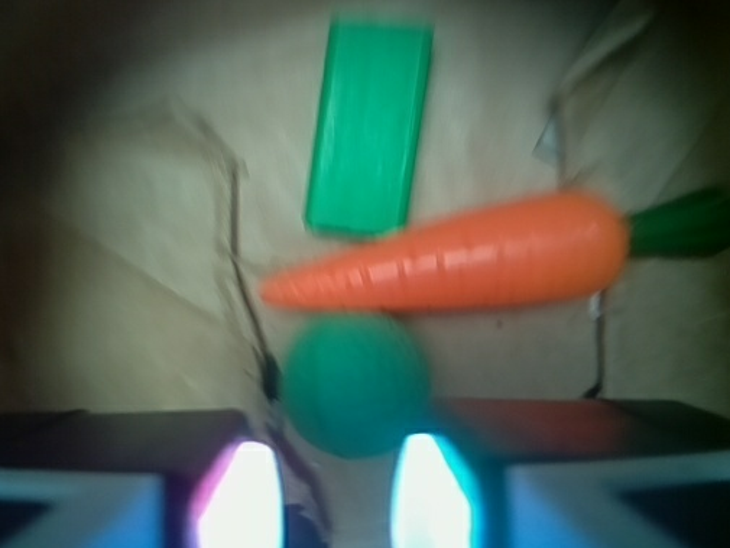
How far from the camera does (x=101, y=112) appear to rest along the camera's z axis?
5.56 inches

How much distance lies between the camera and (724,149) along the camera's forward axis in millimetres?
138

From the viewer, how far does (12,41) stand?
0.366 ft

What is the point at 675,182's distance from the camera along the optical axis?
0.460ft

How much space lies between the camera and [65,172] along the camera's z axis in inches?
5.67

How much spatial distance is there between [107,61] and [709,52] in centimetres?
17.8

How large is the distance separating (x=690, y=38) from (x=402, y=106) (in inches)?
3.36

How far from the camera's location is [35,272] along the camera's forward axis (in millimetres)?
147

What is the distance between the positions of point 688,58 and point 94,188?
0.183 m

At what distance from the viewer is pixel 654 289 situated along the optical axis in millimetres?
143

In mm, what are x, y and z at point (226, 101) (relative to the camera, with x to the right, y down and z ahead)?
(-42, -53, 141)

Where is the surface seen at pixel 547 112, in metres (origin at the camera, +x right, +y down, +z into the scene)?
(0.053, -0.046, 0.140)

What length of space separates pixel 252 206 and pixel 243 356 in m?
0.047

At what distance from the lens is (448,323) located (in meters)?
0.145

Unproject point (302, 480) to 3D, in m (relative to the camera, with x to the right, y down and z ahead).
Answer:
(-0.019, 0.066, 0.149)

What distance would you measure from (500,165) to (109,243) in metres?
0.124

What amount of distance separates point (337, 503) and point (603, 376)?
0.090m

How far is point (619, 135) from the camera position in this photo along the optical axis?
140 mm
